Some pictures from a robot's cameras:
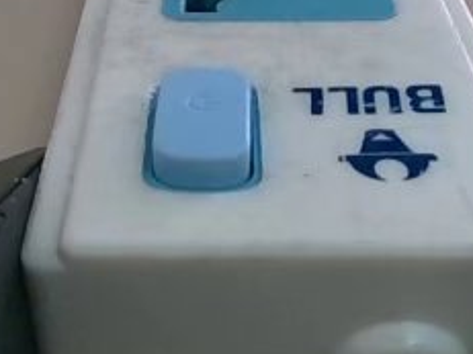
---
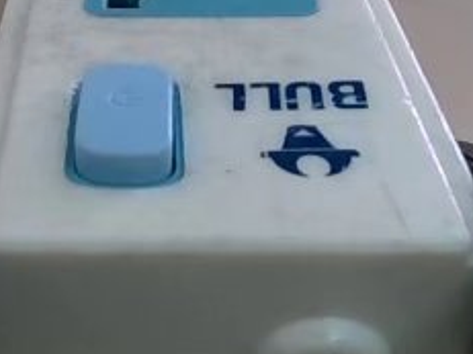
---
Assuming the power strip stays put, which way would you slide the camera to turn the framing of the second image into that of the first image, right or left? left
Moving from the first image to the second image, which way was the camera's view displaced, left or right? right
